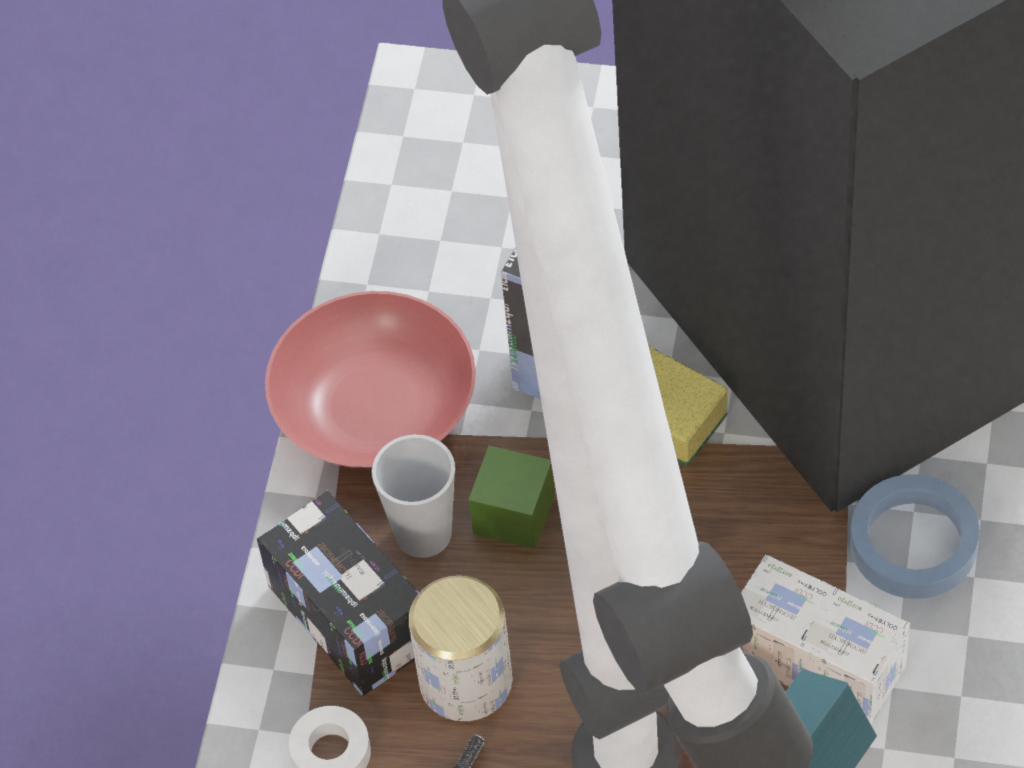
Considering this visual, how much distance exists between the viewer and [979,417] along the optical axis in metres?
2.622

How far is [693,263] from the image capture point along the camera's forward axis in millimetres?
2600

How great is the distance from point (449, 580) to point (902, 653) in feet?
1.176

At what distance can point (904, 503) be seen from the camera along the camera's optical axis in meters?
2.603

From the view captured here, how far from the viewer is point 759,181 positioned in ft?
7.803

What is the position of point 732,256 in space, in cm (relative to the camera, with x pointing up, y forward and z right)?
(10.1, 251.0, 17.4)

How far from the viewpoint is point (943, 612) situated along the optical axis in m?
2.547

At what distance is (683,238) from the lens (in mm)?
2591

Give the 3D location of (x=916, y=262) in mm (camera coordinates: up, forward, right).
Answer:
(90, 2365, 301)

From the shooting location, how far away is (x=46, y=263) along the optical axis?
3.681 meters

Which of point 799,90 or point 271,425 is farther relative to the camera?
point 271,425

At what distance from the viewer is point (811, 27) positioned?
2.161 m

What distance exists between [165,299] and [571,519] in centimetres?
154.1

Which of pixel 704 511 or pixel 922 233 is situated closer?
pixel 922 233

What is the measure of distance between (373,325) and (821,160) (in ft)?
1.887

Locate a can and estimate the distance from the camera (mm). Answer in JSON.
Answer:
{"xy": [461, 648], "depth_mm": 2426}

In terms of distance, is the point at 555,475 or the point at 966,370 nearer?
the point at 555,475

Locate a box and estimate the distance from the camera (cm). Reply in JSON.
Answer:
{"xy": [824, 633], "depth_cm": 245.7}

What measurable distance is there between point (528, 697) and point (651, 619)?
2.397ft
